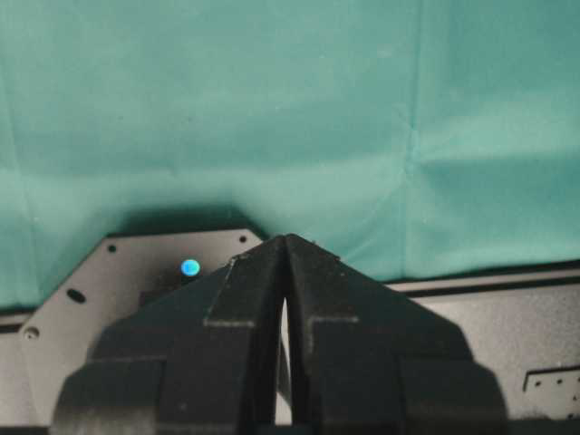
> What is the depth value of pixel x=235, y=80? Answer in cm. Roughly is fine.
33 centimeters
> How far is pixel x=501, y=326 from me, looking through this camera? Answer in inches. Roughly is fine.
17 inches
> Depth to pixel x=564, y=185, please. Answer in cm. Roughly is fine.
39 centimeters
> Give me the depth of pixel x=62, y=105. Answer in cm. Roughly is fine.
32 centimeters
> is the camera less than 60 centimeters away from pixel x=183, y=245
yep
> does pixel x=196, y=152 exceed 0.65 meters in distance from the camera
nope
